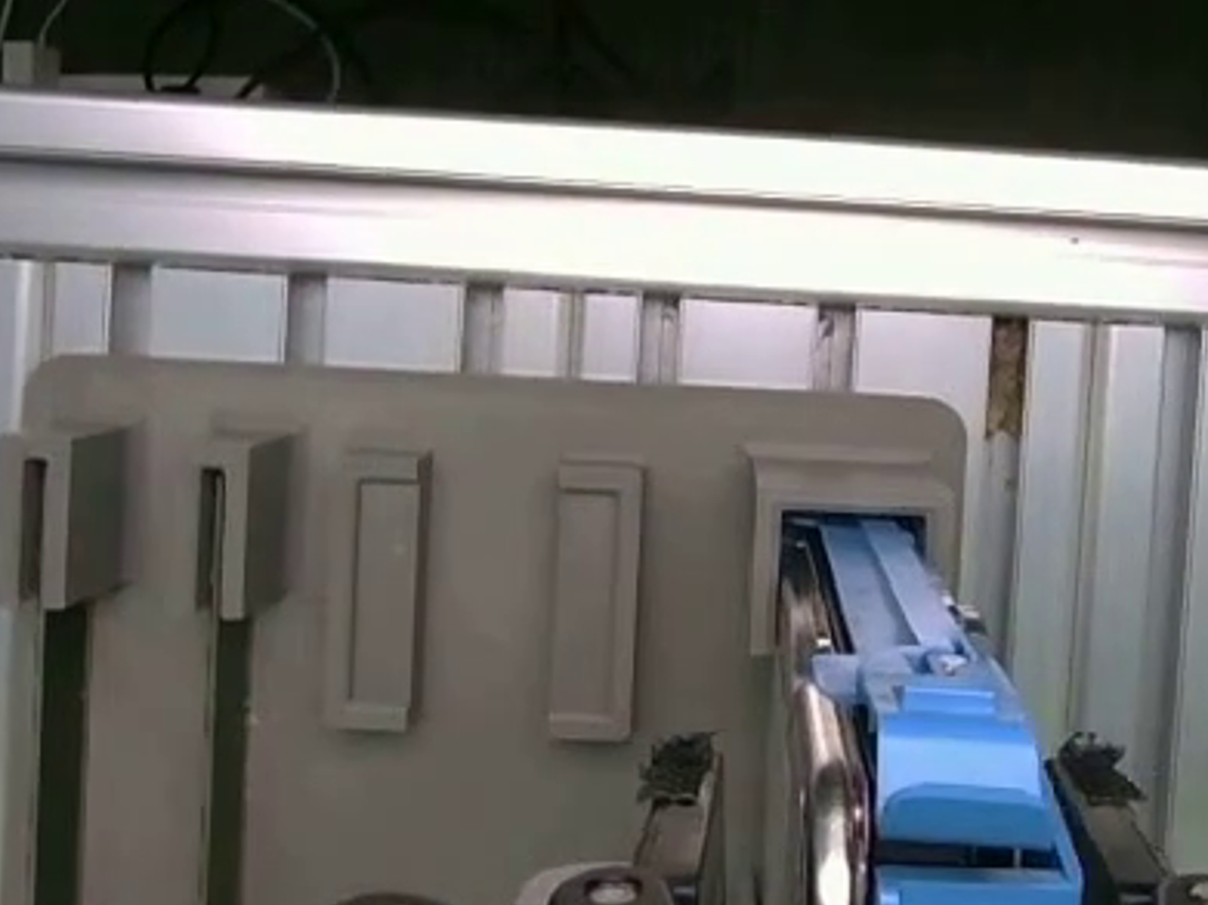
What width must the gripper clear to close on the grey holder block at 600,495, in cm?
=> 1.7cm wide.
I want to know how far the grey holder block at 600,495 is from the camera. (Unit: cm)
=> 26.0cm or so.
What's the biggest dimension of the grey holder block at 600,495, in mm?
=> I'd guess 59mm.
